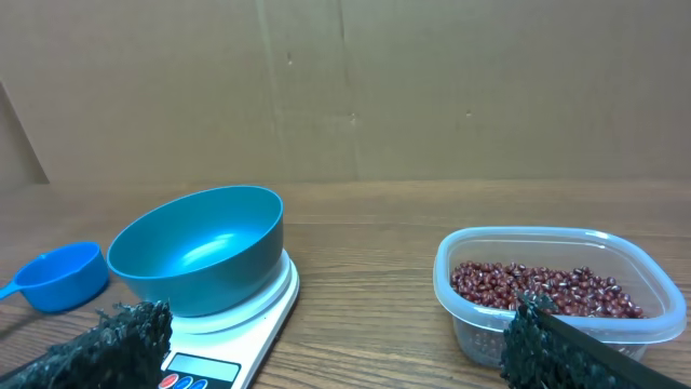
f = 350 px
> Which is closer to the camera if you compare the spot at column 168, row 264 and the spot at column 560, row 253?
The spot at column 560, row 253
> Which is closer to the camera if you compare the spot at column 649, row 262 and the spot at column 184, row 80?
The spot at column 649, row 262
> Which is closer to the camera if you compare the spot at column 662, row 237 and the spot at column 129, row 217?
The spot at column 662, row 237
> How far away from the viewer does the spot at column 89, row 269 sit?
About 0.411 m
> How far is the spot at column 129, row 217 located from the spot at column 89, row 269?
About 0.244 m
